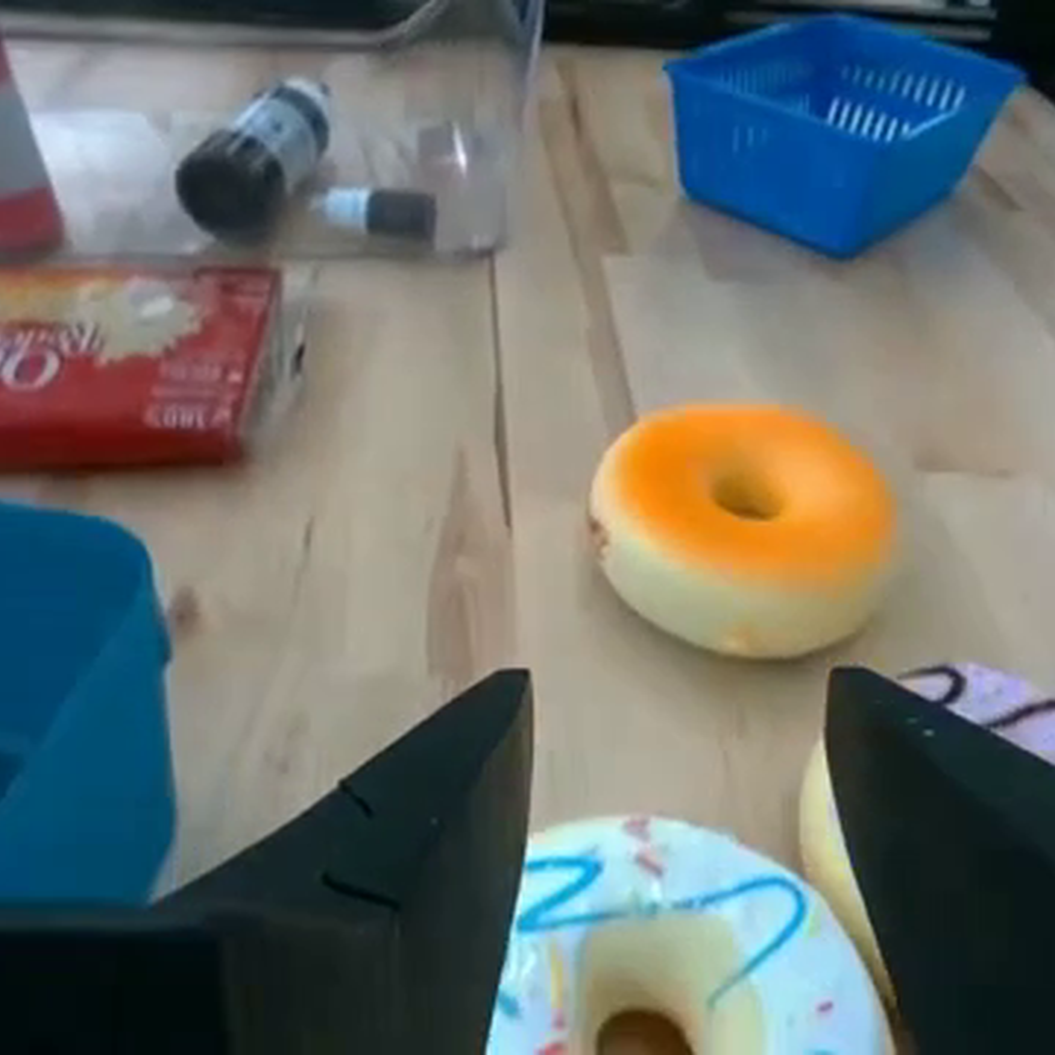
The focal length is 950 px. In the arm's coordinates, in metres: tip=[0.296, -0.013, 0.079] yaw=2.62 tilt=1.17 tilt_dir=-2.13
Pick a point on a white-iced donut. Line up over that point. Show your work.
White-iced donut: pixel (672, 927)
Spot straight below the gripper: (623, 968)
Offset right in the image ≈ 0.009 m
Offset up in the image ≈ 0.006 m
Image right, in the arm's axes = (cos(yaw), sin(yaw)) = (cos(2.62), sin(2.62)) = (-0.867, 0.498)
Image up, in the arm's axes = (-sin(yaw), cos(yaw)) = (-0.498, -0.867)
Move = offset right * image right + offset up * image up = 0.009 * (-0.867, 0.498) + 0.006 * (-0.498, -0.867) = (-0.011, -0.001) m
Goal = tip + move = (0.296, -0.013) + (-0.011, -0.001) = (0.285, -0.014) m
Distance to move = sqrt((-0.011)^2 + (-0.001)^2) = 0.011 m
Lined up before the move (within 0.02 m)? 0.011 < 0.02, so yes
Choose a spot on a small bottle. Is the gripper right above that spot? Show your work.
Small bottle: pixel (250, 162)
Spot straight below the gripper: (623, 968)
Offset right in the image ≈ -0.133 m
Offset up in the image ≈ 0.278 m
Image right, in the arm's axes = (cos(yaw), sin(yaw)) = (cos(2.62), sin(2.62)) = (-0.867, 0.498)
Image up, in the arm's axes = (-sin(yaw), cos(yaw)) = (-0.498, -0.867)
Move = offset right * image right + offset up * image up = -0.133 * (-0.867, 0.498) + 0.278 * (-0.498, -0.867) = (-0.023, -0.307) m
Goal = tip + move = (0.296, -0.013) + (-0.023, -0.307) = (0.273, -0.320) m
Distance to move = sqrt((-0.023)^2 + (-0.307)^2) = 0.308 m
Lined up (within 0.02 m)? 0.308 >= 0.02, so no
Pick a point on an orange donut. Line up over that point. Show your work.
Orange donut: pixel (751, 575)
Spot straight below the gripper: (623, 968)
Offset right in the image ≈ 0.031 m
Offset up in the image ≈ 0.092 m
Image right, in the arm's axes = (cos(yaw), sin(yaw)) = (cos(2.62), sin(2.62)) = (-0.867, 0.498)
Image up, in the arm's axes = (-sin(yaw), cos(yaw)) = (-0.498, -0.867)
Move = offset right * image right + offset up * image up = 0.031 * (-0.867, 0.498) + 0.092 * (-0.498, -0.867) = (-0.073, -0.064) m
Goal = tip + move = (0.296, -0.013) + (-0.073, -0.064) = (0.223, -0.077) m
Distance to move = sqrt((-0.073)^2 + (-0.064)^2) = 0.097 m
Lined up before the move (within 0.02 m)? 0.097 >= 0.02, so no
